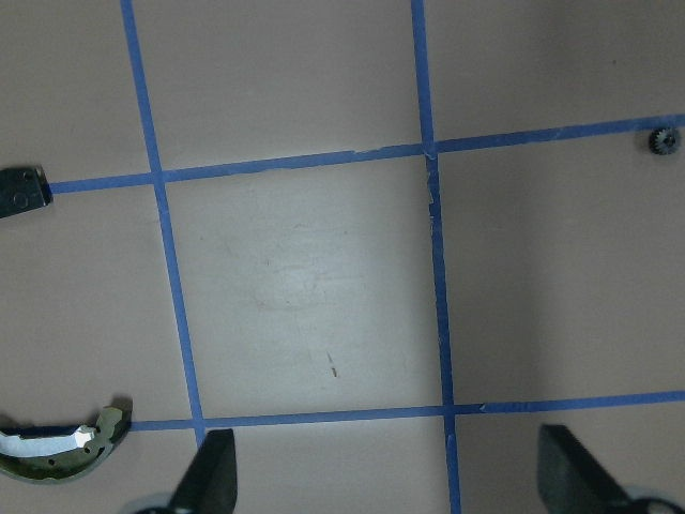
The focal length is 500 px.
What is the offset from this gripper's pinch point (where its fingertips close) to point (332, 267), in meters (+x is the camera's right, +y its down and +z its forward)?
(-0.024, -0.050, 0.281)

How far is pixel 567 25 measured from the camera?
38.6 cm

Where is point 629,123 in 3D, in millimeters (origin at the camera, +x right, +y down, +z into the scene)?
(228, -109, 397)

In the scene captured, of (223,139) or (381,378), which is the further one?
(381,378)

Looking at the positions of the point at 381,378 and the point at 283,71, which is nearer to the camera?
the point at 283,71

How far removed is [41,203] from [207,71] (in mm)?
191

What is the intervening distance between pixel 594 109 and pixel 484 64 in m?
0.096

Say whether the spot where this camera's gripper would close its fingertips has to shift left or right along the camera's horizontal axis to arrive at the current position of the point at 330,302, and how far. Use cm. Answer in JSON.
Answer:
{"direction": "left", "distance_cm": 2.6}

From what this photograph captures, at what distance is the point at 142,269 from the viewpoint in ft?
1.498

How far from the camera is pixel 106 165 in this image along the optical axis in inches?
17.31

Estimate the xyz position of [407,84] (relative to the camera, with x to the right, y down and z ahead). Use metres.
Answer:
(0.050, -0.143, 0.405)

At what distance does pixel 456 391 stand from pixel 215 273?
9.66 inches

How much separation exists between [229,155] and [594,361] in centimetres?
36.8

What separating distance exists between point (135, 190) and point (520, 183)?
0.334 m

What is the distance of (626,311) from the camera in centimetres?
42.8

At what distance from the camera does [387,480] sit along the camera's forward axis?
480mm

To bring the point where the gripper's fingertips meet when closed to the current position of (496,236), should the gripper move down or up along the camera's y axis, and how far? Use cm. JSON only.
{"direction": "up", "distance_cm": 7.7}

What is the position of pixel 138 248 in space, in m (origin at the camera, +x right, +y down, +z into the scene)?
(-0.189, -0.009, 0.453)

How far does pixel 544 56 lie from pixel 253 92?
0.777ft

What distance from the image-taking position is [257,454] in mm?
486

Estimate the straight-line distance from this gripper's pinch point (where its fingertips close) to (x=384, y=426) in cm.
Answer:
32.5

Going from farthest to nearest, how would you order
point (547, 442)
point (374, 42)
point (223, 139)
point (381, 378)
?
point (381, 378) > point (223, 139) > point (374, 42) > point (547, 442)

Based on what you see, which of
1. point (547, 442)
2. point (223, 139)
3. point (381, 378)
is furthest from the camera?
point (381, 378)

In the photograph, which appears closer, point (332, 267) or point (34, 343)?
point (332, 267)

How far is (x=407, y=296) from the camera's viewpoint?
44.1 cm

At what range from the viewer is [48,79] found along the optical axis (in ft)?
1.407

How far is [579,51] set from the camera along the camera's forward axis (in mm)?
390
